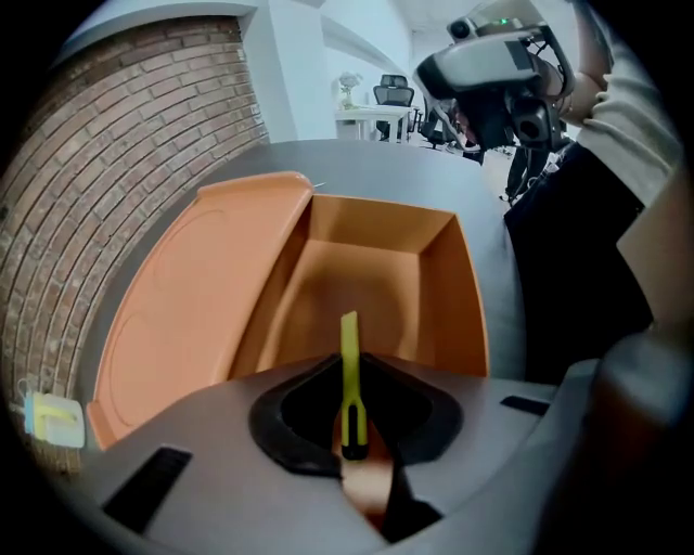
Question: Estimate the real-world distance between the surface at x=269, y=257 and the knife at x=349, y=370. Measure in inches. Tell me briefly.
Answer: Just about 3.4 inches.

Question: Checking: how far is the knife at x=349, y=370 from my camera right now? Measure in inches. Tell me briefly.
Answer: The depth is 3.9 inches.

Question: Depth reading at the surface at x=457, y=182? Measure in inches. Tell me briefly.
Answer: The surface at x=457, y=182 sits about 9.7 inches away.

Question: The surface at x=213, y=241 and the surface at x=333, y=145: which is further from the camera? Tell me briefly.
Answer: It would be the surface at x=333, y=145.

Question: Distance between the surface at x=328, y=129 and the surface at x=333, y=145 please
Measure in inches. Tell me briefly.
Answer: Around 26.9 inches.

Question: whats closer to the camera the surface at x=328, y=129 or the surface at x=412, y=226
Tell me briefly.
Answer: The nearer one is the surface at x=412, y=226.

